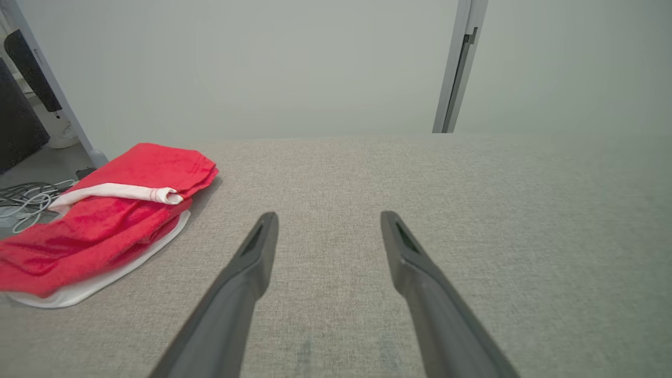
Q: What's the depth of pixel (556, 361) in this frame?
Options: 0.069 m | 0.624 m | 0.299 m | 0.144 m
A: 0.144 m
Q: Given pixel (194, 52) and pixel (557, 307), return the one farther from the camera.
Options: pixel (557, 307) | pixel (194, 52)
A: pixel (194, 52)
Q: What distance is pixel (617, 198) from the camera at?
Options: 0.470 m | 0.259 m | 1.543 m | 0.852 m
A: 0.259 m
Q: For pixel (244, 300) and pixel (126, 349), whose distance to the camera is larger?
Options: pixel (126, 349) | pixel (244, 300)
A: pixel (126, 349)
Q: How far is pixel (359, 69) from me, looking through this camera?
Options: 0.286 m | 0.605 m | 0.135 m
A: 0.605 m
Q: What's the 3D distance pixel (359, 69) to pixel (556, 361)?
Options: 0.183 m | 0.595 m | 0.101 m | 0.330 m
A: 0.595 m
